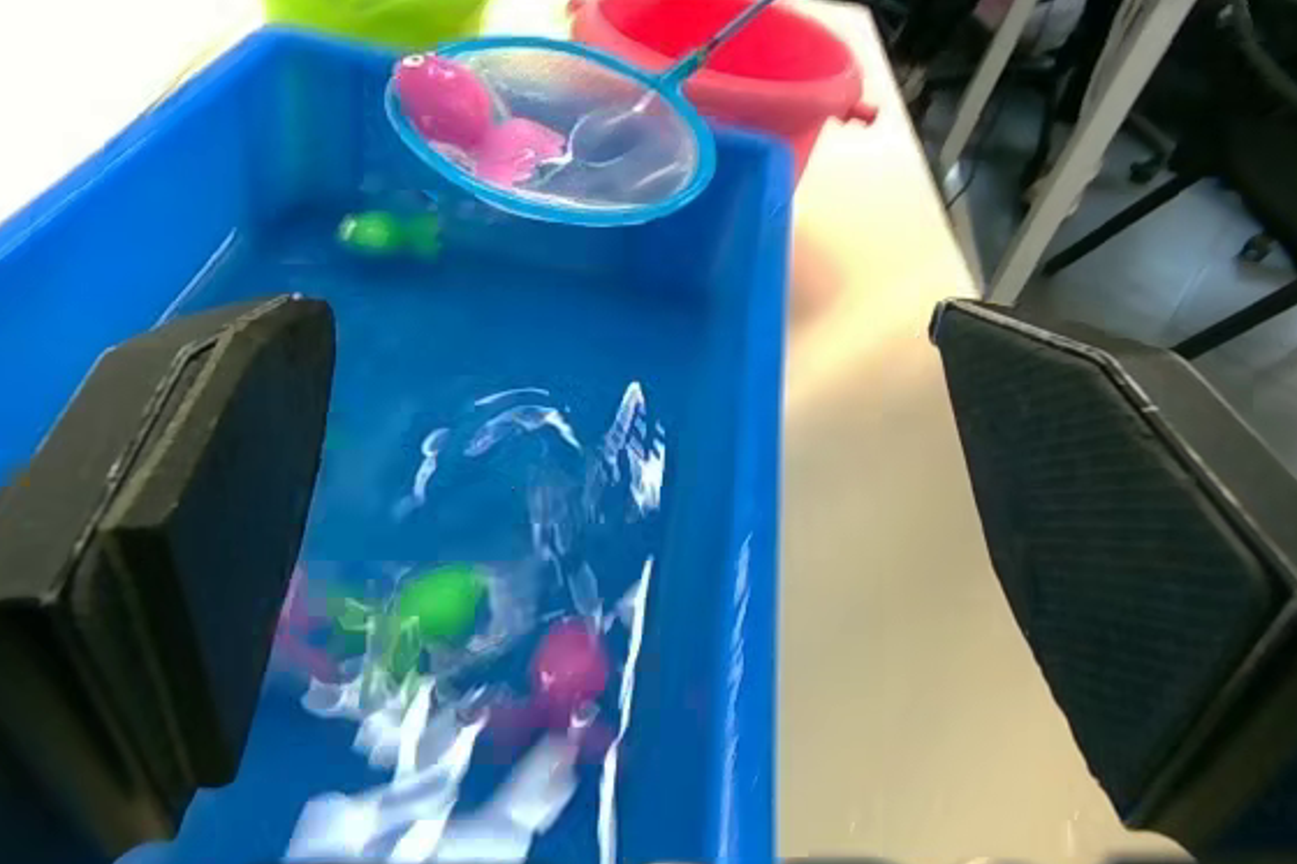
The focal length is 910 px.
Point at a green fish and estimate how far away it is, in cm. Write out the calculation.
Pixel: (378, 235)
Opposite edges: (336, 232), (438, 236)
Size in the image = √((438 − 336)² + (236 − 232)²) = 102 px
Physical size ≈ 3.7 cm
Distance = focal length × physical size / size in the image = 910 × 3.7 / 102 = 33.0 cm
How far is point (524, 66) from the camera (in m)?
0.260
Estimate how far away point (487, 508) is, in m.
0.241
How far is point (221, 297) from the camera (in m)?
0.301
